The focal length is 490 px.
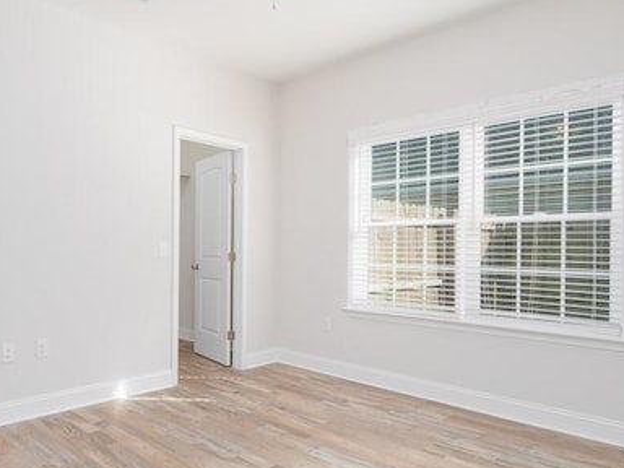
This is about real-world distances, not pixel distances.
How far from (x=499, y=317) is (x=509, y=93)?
1.59m

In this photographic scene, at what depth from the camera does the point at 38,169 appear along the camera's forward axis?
3191 mm

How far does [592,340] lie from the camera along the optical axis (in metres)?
3.34

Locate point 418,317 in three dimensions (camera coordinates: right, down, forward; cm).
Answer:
(83, 68, 411)

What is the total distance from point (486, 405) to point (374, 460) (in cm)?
127

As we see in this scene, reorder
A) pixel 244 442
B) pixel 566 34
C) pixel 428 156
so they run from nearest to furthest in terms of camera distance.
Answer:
1. pixel 244 442
2. pixel 566 34
3. pixel 428 156

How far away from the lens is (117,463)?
99.2 inches

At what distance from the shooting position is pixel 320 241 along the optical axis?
4.79 metres

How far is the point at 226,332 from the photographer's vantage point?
4.78 metres

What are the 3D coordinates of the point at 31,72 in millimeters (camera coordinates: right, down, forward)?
(-1930, -1113, 3162)

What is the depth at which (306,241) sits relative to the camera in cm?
490

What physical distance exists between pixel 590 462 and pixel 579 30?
8.60 feet

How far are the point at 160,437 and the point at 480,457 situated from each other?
6.17 feet

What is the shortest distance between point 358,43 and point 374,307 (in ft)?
7.35

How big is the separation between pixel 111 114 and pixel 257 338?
8.28 feet

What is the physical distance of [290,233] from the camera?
504cm

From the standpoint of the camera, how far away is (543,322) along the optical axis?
3582 millimetres

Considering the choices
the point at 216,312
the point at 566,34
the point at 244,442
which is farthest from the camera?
the point at 216,312

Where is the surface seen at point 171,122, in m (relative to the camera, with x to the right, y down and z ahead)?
(-1.21, -0.95, 4.07)

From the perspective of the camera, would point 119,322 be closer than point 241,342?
Yes

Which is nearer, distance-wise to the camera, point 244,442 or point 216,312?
point 244,442

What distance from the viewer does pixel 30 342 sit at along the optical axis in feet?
10.2

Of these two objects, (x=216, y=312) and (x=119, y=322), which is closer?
(x=119, y=322)
